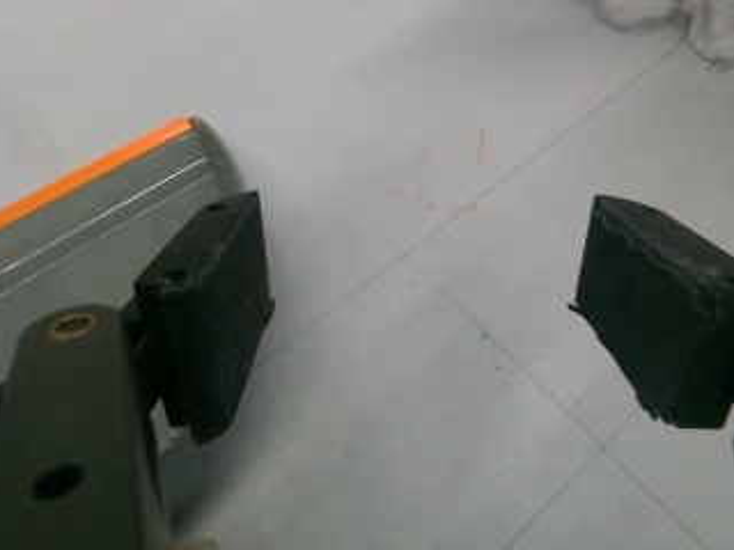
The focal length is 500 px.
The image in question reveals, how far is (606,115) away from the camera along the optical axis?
0.21m

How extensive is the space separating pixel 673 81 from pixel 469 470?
19.1 cm

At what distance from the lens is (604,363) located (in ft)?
0.52

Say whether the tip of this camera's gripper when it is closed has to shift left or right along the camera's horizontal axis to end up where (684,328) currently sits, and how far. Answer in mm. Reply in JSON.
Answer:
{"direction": "right", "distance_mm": 40}

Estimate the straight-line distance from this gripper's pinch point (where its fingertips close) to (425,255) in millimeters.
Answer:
79

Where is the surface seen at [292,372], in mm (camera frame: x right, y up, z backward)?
(-25, -33, -170)

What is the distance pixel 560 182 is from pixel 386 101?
0.09 m

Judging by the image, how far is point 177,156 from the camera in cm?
21.6

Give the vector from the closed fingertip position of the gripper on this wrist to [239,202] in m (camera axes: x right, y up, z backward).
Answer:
(-0.038, 0.011, -0.001)

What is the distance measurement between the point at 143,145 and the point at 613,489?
8.74 inches

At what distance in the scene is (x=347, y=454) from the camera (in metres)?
0.15

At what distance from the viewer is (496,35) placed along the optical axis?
0.784 ft

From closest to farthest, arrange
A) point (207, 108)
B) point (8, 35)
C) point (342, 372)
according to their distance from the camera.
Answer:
point (342, 372) < point (207, 108) < point (8, 35)

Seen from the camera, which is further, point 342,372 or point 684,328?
point 342,372

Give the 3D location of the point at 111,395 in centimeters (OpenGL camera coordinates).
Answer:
(-3.3, -1.5, -6.5)

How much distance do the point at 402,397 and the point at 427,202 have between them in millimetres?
78

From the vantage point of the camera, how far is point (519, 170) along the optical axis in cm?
20.0

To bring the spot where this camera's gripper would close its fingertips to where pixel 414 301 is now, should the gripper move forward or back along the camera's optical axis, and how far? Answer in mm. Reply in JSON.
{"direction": "forward", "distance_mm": 70}

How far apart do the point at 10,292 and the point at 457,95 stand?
198mm

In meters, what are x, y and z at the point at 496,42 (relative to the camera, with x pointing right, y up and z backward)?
(0.063, 0.113, -0.237)

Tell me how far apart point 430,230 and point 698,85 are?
0.14 meters

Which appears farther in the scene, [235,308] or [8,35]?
[8,35]

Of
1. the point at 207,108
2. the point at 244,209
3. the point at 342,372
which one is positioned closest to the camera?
the point at 244,209

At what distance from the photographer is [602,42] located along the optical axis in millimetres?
229

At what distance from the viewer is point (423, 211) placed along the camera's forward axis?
0.20 metres

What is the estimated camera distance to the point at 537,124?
21.0 cm

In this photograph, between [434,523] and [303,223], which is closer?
[434,523]
